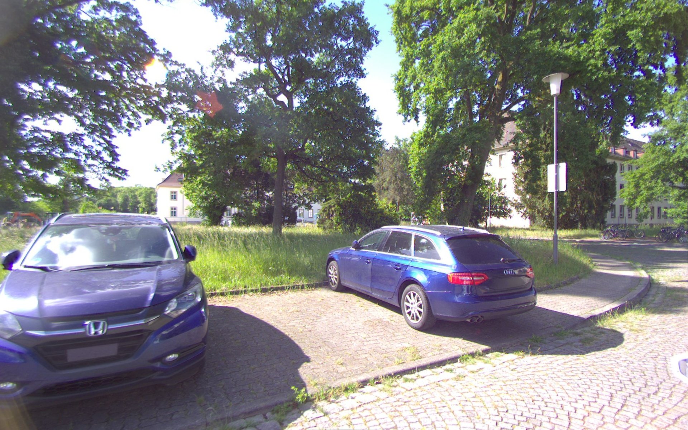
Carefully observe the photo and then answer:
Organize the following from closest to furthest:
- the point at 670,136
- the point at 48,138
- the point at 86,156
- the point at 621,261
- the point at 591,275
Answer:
the point at 591,275
the point at 621,261
the point at 48,138
the point at 86,156
the point at 670,136

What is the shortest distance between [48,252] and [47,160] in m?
22.0

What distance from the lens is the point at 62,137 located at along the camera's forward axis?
23.2 m

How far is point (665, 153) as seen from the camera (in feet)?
129

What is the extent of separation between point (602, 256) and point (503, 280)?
38.1 feet

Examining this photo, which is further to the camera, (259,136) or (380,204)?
(380,204)

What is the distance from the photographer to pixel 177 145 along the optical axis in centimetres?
4840

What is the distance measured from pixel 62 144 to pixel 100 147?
6.89 ft

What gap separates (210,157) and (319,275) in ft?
46.6

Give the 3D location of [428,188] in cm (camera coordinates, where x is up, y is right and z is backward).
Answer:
(173, 500, -2166)

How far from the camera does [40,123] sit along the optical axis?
2646 centimetres

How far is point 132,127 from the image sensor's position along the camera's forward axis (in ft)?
102

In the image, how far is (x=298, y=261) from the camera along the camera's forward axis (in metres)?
8.65

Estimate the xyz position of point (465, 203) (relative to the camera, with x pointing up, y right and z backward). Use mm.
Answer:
(939, 8078, -24052)

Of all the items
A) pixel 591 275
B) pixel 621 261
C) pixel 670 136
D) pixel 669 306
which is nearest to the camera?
pixel 669 306

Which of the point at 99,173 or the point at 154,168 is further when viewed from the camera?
the point at 154,168

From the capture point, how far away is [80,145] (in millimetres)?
23769

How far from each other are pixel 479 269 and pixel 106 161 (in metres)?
27.2

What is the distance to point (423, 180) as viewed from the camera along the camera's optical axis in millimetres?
21532

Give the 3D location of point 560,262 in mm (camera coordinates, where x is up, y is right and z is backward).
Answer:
(-1191, 5907, -9749)

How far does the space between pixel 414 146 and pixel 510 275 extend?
24.0 meters

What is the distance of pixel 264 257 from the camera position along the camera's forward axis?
8.65 metres

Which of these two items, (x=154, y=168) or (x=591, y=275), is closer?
(x=591, y=275)
